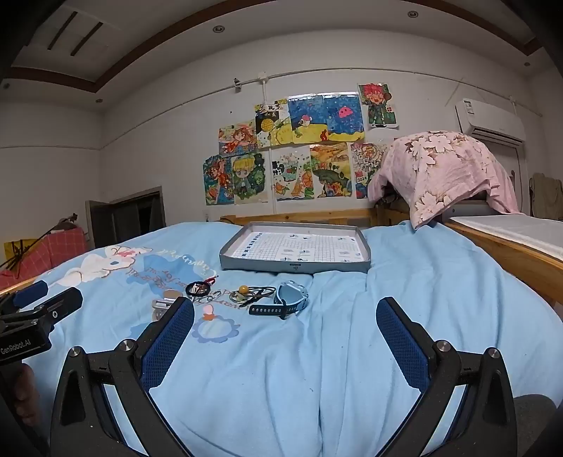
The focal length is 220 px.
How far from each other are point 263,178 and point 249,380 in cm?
137.8

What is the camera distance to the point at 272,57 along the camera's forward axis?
4.042 ft

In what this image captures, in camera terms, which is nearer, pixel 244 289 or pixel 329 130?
pixel 244 289

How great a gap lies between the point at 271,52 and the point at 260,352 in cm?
185.8

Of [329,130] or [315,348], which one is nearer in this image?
[315,348]

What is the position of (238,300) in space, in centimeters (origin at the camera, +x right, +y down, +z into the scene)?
(-7.7, 10.6, 35.1)

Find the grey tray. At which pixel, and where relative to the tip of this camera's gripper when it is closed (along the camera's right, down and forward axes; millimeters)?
[295, 268], offset (24, 27, 318)

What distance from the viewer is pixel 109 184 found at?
1820 millimetres

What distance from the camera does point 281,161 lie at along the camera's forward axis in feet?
4.541

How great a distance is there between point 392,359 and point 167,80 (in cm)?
239.6

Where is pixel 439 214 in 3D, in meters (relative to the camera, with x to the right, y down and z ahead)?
(0.449, -0.067, 0.503)

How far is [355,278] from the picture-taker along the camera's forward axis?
0.390m

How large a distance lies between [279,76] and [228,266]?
4.809ft

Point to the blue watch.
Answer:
(287, 299)

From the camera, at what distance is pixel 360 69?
1.124m

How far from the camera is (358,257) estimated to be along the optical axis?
19.93 inches

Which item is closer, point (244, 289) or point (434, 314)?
point (434, 314)

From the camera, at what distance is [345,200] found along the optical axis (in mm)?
1346

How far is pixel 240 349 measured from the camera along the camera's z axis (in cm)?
20.5
